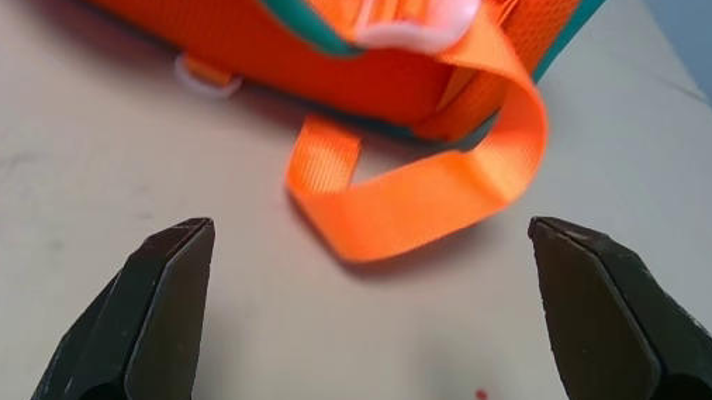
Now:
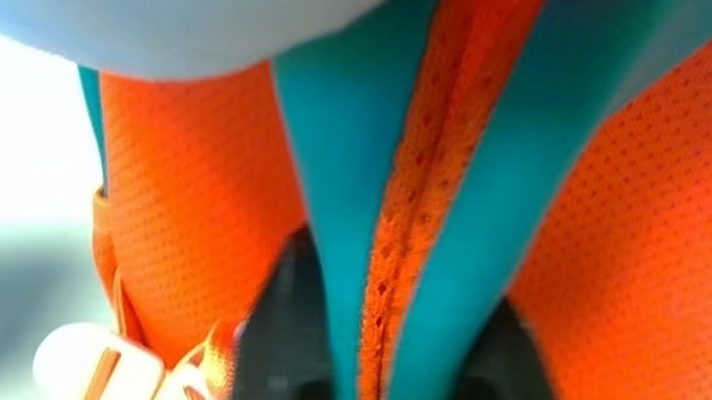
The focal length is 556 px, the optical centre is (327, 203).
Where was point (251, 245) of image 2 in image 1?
out of view
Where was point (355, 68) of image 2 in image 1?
out of view
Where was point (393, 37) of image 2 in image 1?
out of view
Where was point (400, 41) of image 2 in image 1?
out of view
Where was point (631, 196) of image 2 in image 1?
out of view
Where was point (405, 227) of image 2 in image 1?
out of view
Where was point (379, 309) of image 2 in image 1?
out of view
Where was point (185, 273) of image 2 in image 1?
out of view
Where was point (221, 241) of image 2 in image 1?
out of view
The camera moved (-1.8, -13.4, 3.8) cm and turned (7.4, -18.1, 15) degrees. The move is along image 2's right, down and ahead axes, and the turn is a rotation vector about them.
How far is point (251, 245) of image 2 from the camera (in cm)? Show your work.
In image 1: out of view, so can't triangulate
Estimated depth: about 12.1 cm
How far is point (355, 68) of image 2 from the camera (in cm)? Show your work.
In image 1: out of view, so can't triangulate
Estimated depth: about 8.0 cm
